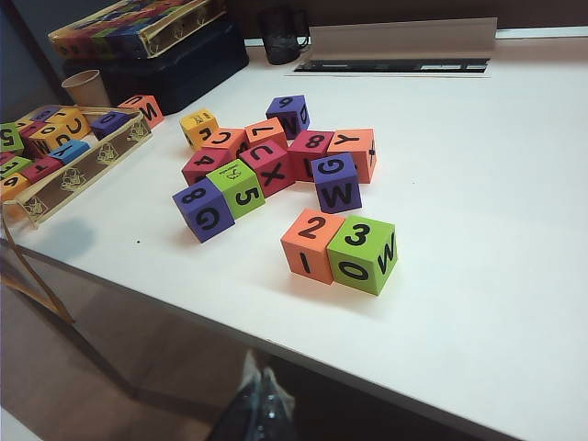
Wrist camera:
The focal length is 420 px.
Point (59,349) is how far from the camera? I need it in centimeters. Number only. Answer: 148.2
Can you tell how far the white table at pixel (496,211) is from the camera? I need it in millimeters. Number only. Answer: 456
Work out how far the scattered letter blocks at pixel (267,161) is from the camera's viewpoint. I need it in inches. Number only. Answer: 21.2
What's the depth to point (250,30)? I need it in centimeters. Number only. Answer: 100.1
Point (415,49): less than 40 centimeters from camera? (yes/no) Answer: No.
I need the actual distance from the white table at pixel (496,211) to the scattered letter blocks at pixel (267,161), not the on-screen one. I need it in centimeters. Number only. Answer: 27.7
